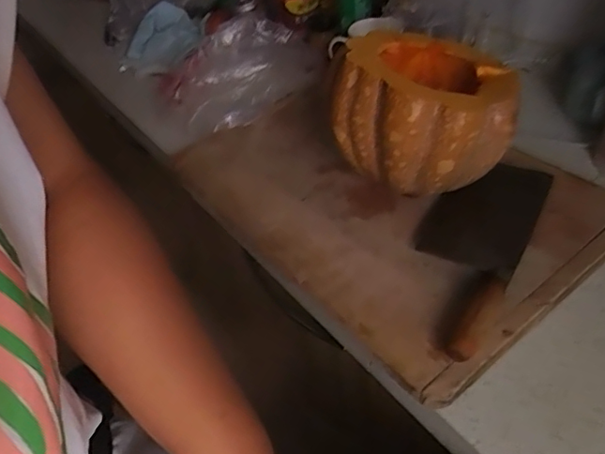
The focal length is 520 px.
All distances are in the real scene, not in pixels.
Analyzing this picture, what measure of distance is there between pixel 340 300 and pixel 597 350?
24.3 cm

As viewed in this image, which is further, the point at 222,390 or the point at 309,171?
the point at 309,171

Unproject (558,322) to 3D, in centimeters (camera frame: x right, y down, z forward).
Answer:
(25.1, 9.3, 51.5)

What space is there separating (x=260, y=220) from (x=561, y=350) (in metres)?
0.35

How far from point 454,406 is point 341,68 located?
34.5 cm

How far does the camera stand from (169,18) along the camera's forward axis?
104.6cm

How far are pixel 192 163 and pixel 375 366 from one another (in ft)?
1.20

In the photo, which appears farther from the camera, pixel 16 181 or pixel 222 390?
pixel 222 390

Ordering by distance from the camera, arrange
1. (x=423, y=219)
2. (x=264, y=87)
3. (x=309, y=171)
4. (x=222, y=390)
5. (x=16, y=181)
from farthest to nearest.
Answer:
(x=264, y=87) > (x=309, y=171) > (x=423, y=219) > (x=222, y=390) > (x=16, y=181)

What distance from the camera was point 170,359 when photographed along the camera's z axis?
0.29 meters

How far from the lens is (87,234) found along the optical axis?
30.9 cm

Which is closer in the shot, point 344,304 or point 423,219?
point 344,304

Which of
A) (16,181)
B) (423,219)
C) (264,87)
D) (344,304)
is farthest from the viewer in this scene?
(264,87)

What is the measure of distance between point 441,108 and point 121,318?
35.4 centimetres

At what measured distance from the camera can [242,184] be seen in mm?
677

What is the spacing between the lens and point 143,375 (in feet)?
0.97

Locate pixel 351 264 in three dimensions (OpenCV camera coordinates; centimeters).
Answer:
(5.2, 3.9, 55.6)

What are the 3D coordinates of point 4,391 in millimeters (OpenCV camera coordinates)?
(-108, 59, 189)

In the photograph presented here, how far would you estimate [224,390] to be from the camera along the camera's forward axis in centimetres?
29.7

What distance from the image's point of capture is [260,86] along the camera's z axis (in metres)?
0.81

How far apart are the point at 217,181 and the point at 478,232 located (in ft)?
1.08

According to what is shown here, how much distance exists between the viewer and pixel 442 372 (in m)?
0.46

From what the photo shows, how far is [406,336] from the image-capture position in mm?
488
